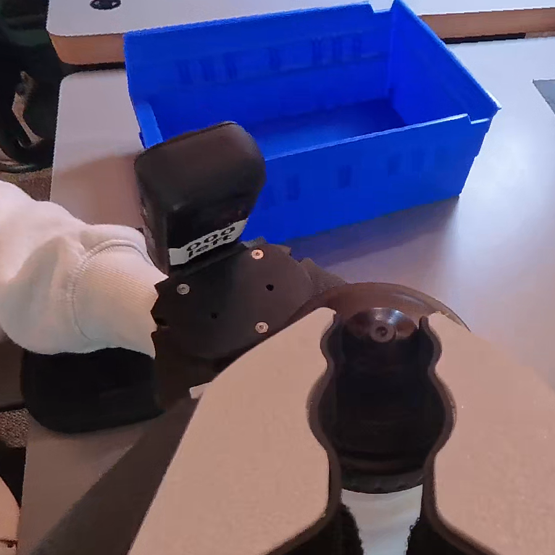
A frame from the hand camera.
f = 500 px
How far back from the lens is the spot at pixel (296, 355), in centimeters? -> Approximately 10.7 cm.
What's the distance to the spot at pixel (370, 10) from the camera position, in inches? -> Estimated at 21.9 in.
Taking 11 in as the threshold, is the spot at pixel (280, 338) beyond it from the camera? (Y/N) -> N
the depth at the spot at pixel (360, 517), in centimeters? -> I'd say 14.3 cm.
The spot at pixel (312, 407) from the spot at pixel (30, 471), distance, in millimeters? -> 337 mm or so.
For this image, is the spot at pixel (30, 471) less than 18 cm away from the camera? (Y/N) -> N
